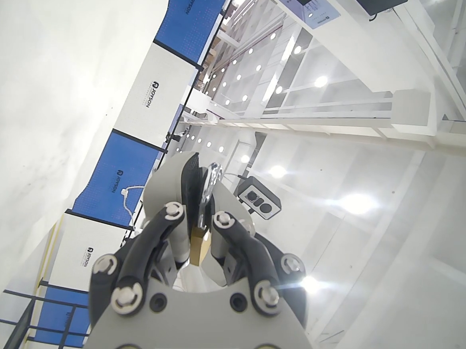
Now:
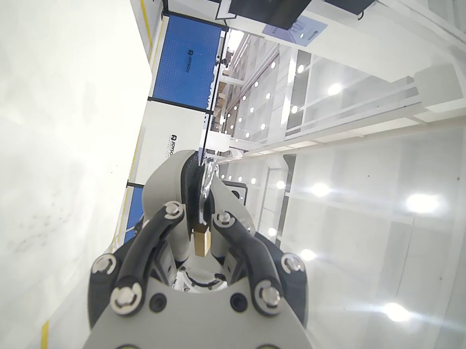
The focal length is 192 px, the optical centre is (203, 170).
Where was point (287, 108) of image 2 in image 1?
[273, 86]
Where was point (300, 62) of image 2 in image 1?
[299, 42]
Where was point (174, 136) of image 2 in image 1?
[155, 83]
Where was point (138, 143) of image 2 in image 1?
hidden
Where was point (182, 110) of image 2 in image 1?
[171, 56]
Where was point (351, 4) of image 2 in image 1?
[369, 3]
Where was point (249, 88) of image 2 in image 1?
[242, 53]
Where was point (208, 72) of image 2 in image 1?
[209, 22]
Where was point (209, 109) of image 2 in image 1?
[200, 64]
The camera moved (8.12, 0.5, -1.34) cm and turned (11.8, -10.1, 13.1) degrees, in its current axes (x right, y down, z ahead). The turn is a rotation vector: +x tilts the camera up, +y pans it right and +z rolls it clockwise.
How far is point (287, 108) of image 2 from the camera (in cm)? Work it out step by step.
Same point in image 1: (273, 86)
Lens distortion: small
Without the rotation = (273, 86) rotated by (-11.8, 10.1, -13.1) degrees = (290, 108)
Disparity in x = 290 - 287 = 3 px, too small to triangulate
Depth by eye ≈ 891.8 cm
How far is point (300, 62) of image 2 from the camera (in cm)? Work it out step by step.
Same point in image 1: (299, 42)
Lens distortion: too large to triangulate
Depth by eye ≈ 821.8 cm
